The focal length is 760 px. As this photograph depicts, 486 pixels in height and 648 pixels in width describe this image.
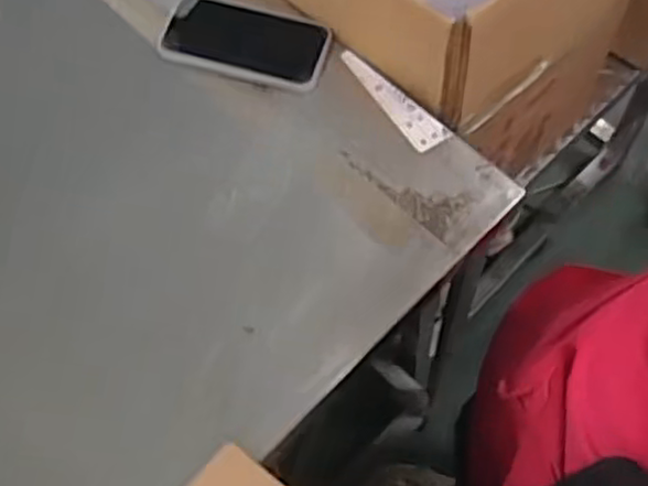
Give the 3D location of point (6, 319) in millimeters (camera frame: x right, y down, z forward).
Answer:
(-275, 69, 714)

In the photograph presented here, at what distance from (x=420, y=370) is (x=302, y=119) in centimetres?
74.8

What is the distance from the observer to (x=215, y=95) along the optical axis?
0.709 meters

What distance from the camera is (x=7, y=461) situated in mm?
646

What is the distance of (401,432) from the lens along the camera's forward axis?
51.60 inches

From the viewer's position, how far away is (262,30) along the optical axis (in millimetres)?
730

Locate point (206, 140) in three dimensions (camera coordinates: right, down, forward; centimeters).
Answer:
(-10.1, -9.1, 71.3)

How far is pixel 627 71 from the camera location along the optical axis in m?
1.120

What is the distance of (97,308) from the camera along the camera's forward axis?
2.352ft

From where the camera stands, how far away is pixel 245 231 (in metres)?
0.662

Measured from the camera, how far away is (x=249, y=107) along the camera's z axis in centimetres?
69.9

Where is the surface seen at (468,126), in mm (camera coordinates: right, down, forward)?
(141, -110, 721)

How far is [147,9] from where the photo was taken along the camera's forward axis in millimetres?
752
